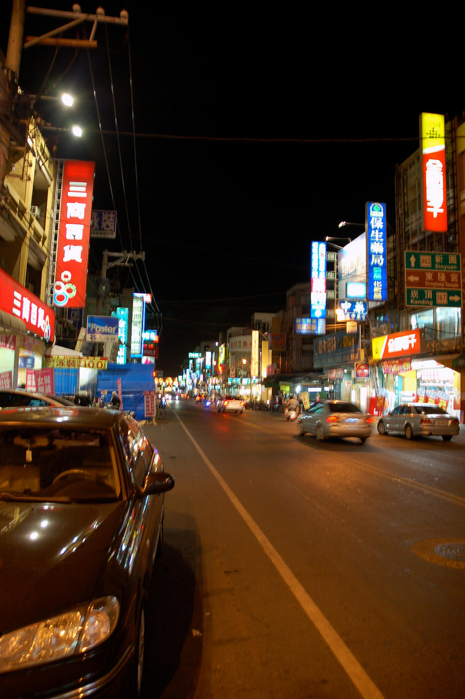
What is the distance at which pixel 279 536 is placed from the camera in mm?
5668

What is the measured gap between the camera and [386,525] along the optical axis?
6.08 m

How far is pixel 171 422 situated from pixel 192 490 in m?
19.0

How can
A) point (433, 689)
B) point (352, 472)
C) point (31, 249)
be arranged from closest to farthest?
point (433, 689) < point (352, 472) < point (31, 249)

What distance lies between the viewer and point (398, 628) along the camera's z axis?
345 cm

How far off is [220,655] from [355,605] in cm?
134

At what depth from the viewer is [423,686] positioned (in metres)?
2.76

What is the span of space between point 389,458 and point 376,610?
30.0ft

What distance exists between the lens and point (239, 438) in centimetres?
1756

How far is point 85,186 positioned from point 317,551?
17906 millimetres

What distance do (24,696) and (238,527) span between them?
14.4 feet

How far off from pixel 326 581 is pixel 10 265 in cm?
1684

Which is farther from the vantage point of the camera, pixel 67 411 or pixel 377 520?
pixel 377 520

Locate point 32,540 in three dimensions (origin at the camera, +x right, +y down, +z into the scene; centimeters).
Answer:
(-111, 106, 252)

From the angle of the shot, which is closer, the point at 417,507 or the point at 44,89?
the point at 417,507

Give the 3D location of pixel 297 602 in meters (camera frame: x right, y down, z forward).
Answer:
(0.55, 2.14, 3.87)

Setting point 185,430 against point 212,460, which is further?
point 185,430

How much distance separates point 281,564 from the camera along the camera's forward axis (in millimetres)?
4738

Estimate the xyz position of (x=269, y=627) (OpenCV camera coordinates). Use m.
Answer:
(0.28, 2.10, 3.45)

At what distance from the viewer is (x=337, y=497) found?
7652 millimetres

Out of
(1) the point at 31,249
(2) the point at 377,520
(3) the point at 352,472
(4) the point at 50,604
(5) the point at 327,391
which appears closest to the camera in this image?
(4) the point at 50,604

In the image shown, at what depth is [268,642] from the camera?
3.24 metres

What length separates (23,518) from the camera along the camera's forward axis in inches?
110
